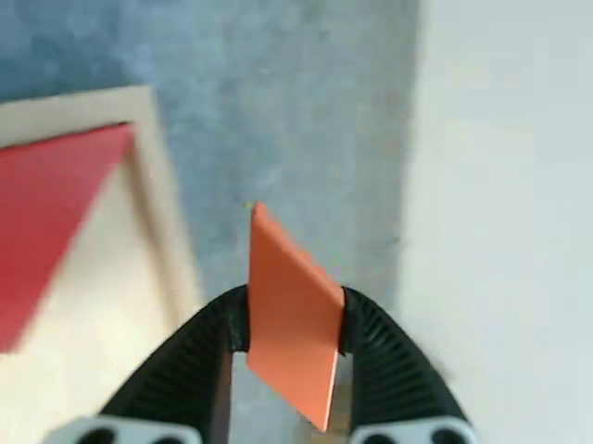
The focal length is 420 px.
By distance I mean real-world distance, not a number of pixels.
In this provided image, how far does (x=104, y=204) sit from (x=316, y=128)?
0.139 m

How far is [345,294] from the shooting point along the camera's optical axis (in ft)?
0.378

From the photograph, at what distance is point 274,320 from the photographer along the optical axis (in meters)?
0.114

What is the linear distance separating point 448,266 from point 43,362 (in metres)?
0.304

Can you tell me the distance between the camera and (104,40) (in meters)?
0.129

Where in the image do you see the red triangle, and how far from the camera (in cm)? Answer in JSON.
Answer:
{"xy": [56, 204], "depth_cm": 11.2}

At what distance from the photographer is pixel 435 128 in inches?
14.14

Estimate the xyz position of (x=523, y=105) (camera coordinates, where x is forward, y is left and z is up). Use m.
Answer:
(0.321, -0.164, 0.089)

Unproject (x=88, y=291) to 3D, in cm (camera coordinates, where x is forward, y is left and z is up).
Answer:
(13.1, 6.9, -2.2)

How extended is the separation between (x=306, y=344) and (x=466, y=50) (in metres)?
0.314

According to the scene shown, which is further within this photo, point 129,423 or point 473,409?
point 473,409

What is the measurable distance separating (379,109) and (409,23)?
0.305 ft

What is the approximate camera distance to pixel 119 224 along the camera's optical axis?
5.46 inches

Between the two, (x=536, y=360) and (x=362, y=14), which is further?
(x=536, y=360)

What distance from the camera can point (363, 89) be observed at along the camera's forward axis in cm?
29.1

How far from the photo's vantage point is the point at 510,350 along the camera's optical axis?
1.080ft

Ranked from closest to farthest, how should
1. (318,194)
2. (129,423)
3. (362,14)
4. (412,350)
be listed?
(129,423) < (412,350) < (318,194) < (362,14)

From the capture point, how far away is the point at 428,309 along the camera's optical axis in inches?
14.28
